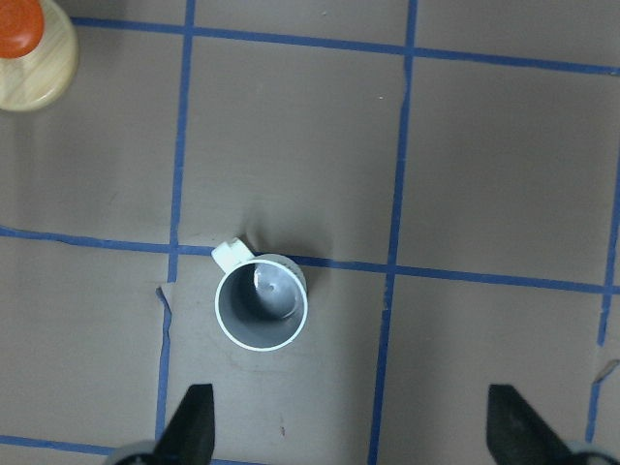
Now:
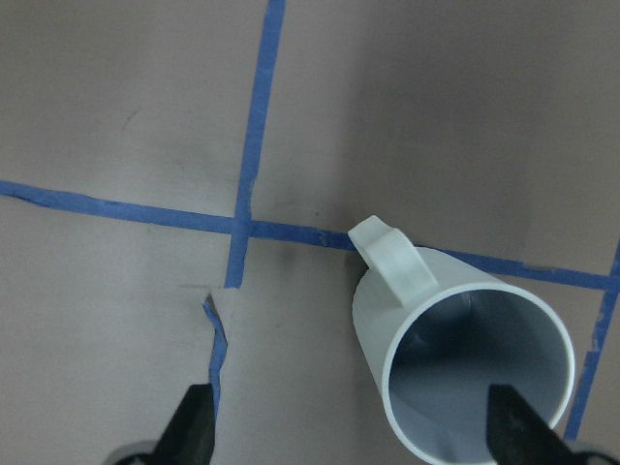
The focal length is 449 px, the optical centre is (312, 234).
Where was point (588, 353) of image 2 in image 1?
[383, 311]
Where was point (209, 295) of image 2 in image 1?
[159, 287]
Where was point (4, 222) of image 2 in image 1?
[54, 254]
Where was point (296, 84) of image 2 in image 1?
[196, 173]
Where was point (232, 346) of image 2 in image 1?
[174, 314]
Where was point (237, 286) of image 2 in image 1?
[174, 281]
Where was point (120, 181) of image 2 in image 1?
[110, 229]
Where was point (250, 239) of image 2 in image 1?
[179, 255]
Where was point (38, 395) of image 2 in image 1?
[72, 347]
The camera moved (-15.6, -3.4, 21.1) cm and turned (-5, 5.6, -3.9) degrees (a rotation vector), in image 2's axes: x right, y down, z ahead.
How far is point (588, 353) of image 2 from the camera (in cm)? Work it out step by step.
Match in image 1: (383, 311)
Lens distortion: small
With the camera's turn undone = (383, 311) rotated by (5, -5.6, 3.9) degrees = (334, 274)
Shift in x = 334 - 588 = -254 px
Pixels from centre = 334 - 312 = 22 px
Depth = (focal length * move right - pixels from centre * move ahead) / shift = (449 * (-15.6) - 22 * 21.1) / (-254) = (-7004.4 - 464.2) / (-254) = -7468.6 / (-254) = 29.4 cm
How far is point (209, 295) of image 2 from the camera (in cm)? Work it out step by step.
Match in image 1: (159, 287)
Lens distortion: small
With the camera's turn undone = (159, 287) rotated by (5, -5.6, 3.9) degrees = (107, 237)
Shift in x = 107 - 209 = -102 px
Pixels from centre = 107 - 312 = -205 px
Depth = (focal length * move right - pixels from centre * move ahead) / shift = (449 * (-15.6) - (-205) * 21.1) / (-102) = (-7004.4 - (-4325.5)) / (-102) = -2678.9 / (-102) = 26.3 cm
